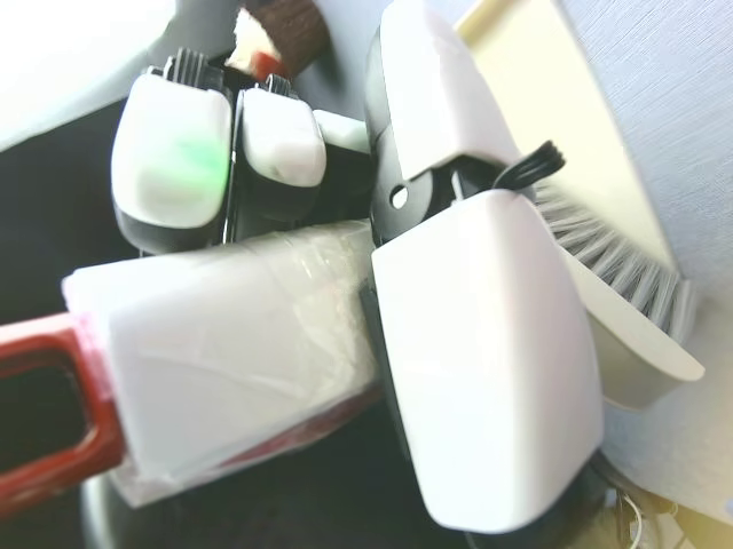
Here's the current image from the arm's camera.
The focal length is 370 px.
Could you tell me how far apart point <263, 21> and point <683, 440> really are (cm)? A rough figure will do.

Looks like 45 cm.

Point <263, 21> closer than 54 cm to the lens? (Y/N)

Y

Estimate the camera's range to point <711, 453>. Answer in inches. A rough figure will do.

Roughly 9 in.

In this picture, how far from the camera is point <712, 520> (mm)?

258 mm from the camera.

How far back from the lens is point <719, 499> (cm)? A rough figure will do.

About 24 cm from the camera.

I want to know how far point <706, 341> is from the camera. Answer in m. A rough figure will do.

The depth is 0.18 m.

